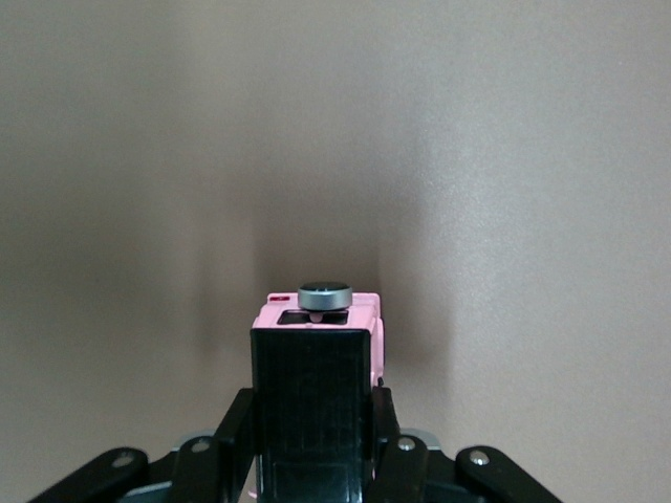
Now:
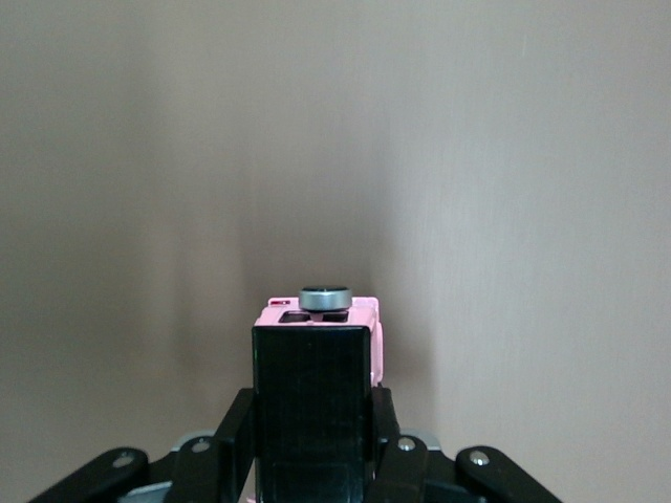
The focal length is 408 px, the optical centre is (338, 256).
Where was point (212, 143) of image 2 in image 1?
[139, 24]
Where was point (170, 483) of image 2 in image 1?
on the gripper
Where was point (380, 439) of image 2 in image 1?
on the gripper
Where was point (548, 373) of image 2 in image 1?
[458, 276]
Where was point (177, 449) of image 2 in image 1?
on the gripper
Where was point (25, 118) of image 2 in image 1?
out of view
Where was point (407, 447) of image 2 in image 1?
on the gripper
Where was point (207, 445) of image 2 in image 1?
on the gripper
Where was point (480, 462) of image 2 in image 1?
on the gripper
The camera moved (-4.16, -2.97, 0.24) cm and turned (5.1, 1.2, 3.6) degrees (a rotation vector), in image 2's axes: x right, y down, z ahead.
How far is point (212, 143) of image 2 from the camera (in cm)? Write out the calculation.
In image 1: (139, 24)
Lens distortion: small
Without the rotation = (139, 24) rotated by (-5.1, -1.2, -3.6) degrees = (125, 80)
Parallax in x = 125 − 212 = -87 px
Pixels from centre = 125 − 338 = -213 px
Depth = (focal length × move right − pixels from centre × move ahead) / parallax = (408 × (-4.16) − (-213) × 0.24) / (-87) = (-1697.28 − (-51.12)) / (-87) = -1646.16 / (-87) = 18.9 cm
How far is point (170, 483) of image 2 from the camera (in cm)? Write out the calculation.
In image 1: it moves with the camera, so can't triangulate
Depth ≈ 10.0 cm
